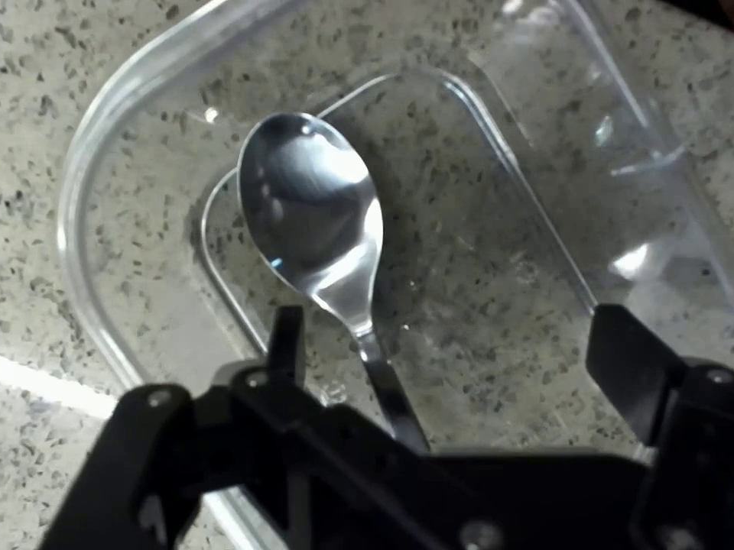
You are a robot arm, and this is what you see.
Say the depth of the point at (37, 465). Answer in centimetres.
17.8 centimetres
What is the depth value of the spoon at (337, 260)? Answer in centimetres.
17.0 centimetres
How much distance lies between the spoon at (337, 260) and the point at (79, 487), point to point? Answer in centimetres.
10.0 centimetres
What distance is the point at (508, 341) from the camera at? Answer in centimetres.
18.3 centimetres
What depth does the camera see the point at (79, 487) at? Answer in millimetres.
84 millimetres
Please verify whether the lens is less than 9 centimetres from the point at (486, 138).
No
